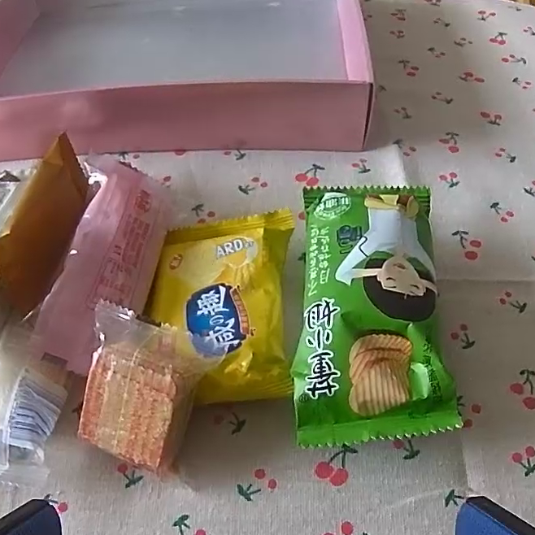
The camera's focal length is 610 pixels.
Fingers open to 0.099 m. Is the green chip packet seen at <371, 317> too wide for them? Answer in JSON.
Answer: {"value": false}
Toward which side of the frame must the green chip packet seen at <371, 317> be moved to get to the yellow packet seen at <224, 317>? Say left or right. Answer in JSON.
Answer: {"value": "left"}
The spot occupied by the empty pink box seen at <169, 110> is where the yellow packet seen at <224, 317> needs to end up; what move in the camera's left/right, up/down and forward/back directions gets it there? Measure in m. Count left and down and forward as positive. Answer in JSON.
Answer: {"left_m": 0.033, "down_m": -0.113, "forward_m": 0.061}
